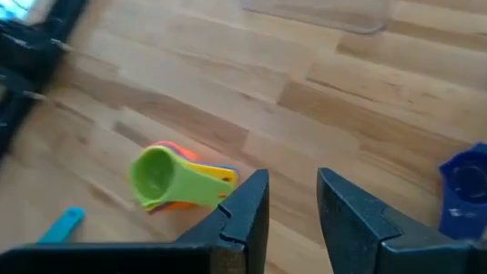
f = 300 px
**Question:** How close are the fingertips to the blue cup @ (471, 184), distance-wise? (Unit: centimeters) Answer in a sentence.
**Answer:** The blue cup @ (471, 184) is located 26.1 centimeters from the end effector's fingertips.

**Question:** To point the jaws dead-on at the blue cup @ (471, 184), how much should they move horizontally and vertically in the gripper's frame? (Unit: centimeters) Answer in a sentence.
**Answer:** In the gripper's own frame, pointing the fingers straight at the blue cup @ (471, 184) calls for a shift of 18.8 centimeters right and 9.4 centimeters down.

